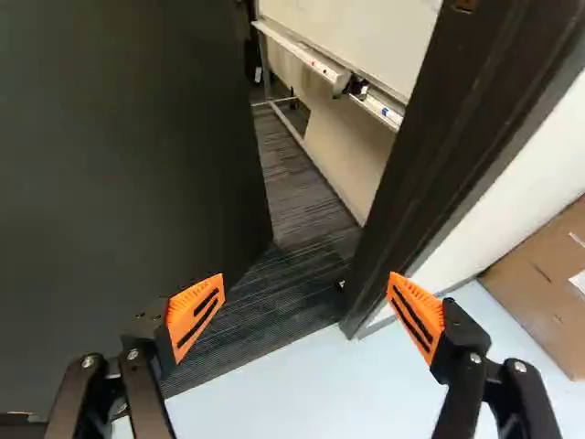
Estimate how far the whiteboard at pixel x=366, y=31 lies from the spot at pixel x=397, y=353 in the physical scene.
About 46.1 inches

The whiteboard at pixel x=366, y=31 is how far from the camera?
About 27.8 inches

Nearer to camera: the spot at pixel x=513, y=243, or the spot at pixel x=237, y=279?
The spot at pixel x=513, y=243

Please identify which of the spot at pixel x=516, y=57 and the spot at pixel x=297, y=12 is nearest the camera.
The spot at pixel x=516, y=57

